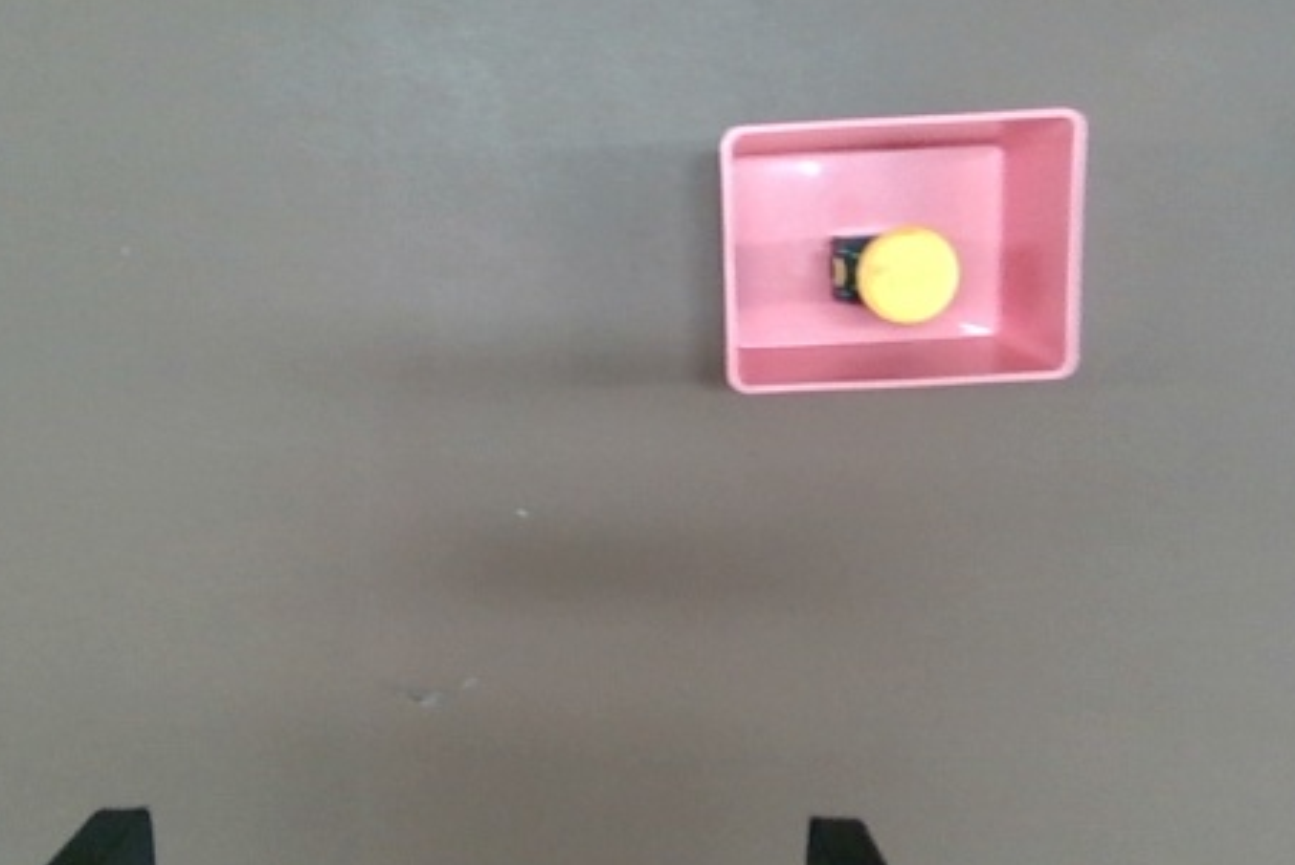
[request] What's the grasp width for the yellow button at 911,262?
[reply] roughly 39 mm
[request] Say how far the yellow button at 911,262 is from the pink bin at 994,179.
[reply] roughly 108 mm
